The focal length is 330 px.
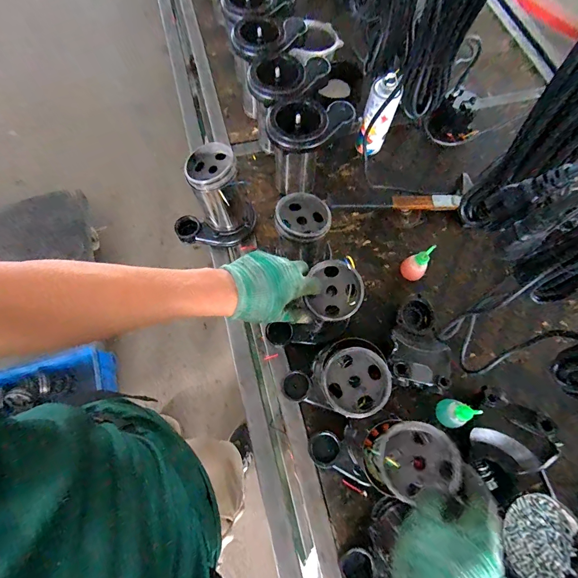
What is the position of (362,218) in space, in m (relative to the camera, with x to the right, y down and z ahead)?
(0.167, -0.159, 0.758)

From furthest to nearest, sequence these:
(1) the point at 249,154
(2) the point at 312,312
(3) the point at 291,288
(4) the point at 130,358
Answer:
(4) the point at 130,358, (1) the point at 249,154, (2) the point at 312,312, (3) the point at 291,288

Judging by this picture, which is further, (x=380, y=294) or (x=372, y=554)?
(x=380, y=294)

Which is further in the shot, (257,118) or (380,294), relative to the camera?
(257,118)

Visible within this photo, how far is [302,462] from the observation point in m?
0.600

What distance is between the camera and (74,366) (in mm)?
1099

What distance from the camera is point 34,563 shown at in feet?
0.636

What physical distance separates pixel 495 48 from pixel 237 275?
1.149m

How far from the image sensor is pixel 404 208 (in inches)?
29.49

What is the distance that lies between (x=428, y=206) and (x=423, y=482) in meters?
0.562

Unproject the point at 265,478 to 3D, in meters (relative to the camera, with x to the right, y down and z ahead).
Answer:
(-0.041, 0.329, 0.578)

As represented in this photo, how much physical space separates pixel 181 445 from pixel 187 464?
0.043 metres

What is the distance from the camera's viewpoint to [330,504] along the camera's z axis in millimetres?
562

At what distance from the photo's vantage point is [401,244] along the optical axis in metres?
0.739

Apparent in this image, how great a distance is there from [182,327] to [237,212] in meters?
0.865

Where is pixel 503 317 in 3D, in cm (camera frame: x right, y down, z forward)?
(44.5, 5.9, 69.1)

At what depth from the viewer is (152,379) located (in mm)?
1416

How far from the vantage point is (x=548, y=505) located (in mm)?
547

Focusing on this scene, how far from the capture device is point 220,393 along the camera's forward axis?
141.6 cm

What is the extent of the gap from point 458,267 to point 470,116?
1.308 ft

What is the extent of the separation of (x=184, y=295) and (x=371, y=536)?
0.476 meters

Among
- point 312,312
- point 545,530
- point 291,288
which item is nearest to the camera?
point 291,288

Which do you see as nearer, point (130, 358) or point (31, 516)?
point (31, 516)
